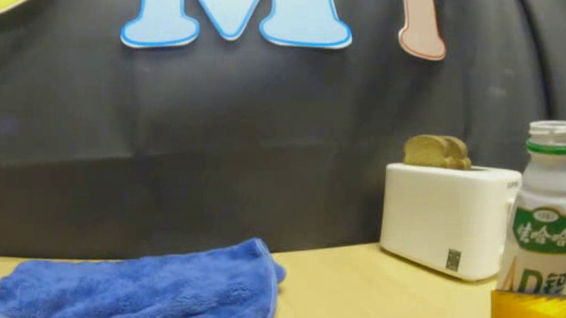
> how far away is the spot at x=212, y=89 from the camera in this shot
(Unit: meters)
0.519 m
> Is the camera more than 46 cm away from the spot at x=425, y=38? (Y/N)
Y
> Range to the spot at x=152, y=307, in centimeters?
30.3 cm
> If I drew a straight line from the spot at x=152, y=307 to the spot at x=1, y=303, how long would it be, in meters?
0.178 m
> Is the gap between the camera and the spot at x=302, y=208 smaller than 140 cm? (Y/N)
Y
